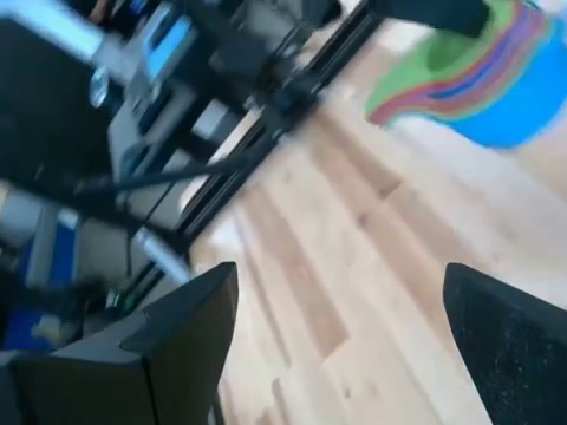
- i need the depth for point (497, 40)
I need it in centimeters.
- about 19.9 centimeters
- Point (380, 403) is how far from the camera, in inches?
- about 15.1 inches
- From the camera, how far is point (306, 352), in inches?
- about 18.9 inches
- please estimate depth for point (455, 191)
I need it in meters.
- about 0.420 meters
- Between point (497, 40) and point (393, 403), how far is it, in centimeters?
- about 33.4 centimeters
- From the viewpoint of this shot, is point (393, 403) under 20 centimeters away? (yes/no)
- no
